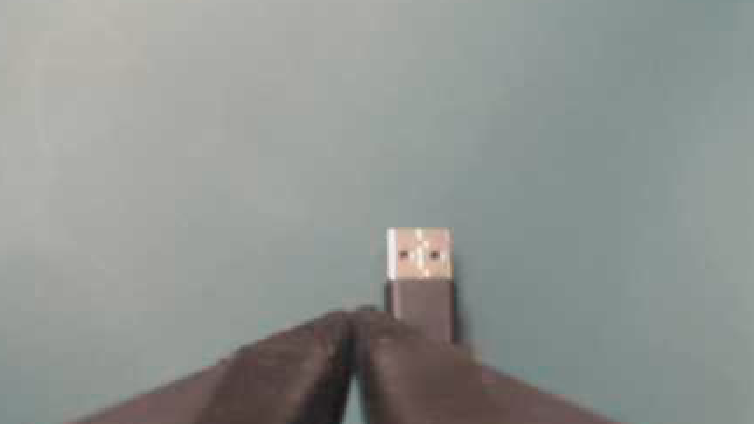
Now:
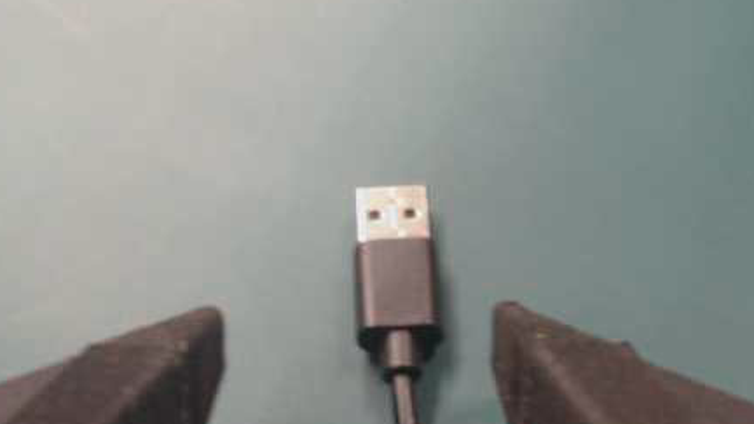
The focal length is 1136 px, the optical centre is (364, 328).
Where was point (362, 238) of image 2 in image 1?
[392, 275]
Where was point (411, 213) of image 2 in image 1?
[435, 255]
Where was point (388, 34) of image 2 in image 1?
[419, 79]
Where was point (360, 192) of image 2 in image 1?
[392, 233]
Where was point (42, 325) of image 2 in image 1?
[107, 337]
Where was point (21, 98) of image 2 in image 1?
[86, 119]
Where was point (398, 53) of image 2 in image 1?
[428, 99]
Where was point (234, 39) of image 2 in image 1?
[280, 75]
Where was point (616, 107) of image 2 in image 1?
[621, 165]
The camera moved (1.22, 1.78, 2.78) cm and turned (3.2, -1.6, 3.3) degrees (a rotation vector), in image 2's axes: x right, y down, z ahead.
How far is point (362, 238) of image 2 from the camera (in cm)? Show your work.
Same point in image 1: (392, 275)
Lens distortion: small
Corrected for the turn = (392, 275) rotated by (-3.2, 1.6, -3.3) degrees = (422, 336)
Disparity in y = 336 − 238 = 98 px
Pixels from centre = 336 − 328 = 8 px
Depth = (focal length × move down − pixels from centre × move ahead) ÷ disparity = (1136 × 1.78 − 8 × 2.78) ÷ 98 = (2022.08 − 22.24) ÷ 98 = 1999.84 ÷ 98 = 20.4 cm
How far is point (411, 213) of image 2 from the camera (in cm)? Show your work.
Same point in image 1: (435, 255)
Lens distortion: small
Corrected for the turn = (435, 255) rotated by (-3.2, 1.6, -3.3) degrees = (464, 314)
Disparity in y = 314 − 213 = 101 px
Pixels from centre = 314 − 328 = -14 px
Depth = (focal length × move down − pixels from centre × move ahead) ÷ disparity = (1136 × 1.78 − (-14) × 2.78) ÷ 101 = (2022.08 − (-38.92)) ÷ 101 = 2061 ÷ 101 = 20.4 cm
